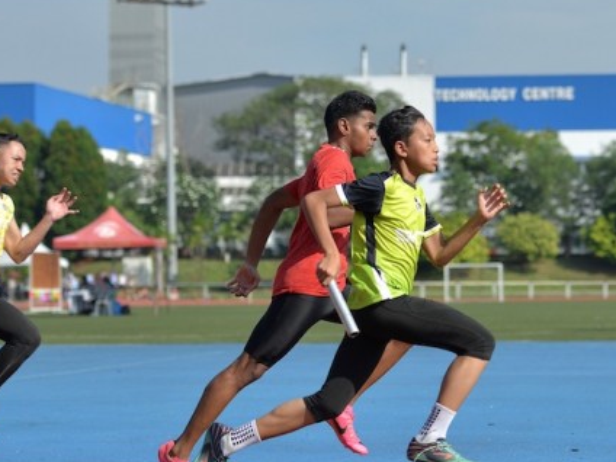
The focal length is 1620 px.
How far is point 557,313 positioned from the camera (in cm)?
4101

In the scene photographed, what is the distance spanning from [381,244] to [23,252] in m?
2.90

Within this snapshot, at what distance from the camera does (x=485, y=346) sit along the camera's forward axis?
7473 millimetres

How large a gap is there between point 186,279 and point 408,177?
71.5 metres

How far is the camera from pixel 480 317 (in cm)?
3863

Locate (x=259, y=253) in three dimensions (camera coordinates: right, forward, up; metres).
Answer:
(-0.25, 8.23, -0.11)

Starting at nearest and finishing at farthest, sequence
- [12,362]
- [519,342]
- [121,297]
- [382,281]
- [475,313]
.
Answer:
[382,281]
[12,362]
[519,342]
[475,313]
[121,297]

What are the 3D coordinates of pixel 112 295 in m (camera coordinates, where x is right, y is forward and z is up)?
(-5.50, 45.84, -1.82)

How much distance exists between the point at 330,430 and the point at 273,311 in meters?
4.11

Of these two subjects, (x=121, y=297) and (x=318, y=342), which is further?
(x=121, y=297)

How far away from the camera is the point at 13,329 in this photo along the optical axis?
8.95 m

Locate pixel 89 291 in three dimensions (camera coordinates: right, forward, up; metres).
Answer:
(-6.31, 47.09, -1.74)

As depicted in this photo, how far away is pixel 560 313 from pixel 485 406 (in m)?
28.2

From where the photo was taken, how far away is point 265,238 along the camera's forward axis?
27.1 feet

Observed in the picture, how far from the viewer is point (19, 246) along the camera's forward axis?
9473mm

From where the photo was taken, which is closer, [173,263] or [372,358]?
[372,358]

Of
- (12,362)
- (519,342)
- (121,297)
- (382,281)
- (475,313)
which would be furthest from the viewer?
(121,297)

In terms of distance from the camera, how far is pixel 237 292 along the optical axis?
8261 mm

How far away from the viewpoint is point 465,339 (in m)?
7.42

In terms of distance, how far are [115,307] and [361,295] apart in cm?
3872

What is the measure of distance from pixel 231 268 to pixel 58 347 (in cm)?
5185

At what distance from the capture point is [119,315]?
44099 mm

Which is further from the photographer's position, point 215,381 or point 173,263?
point 173,263
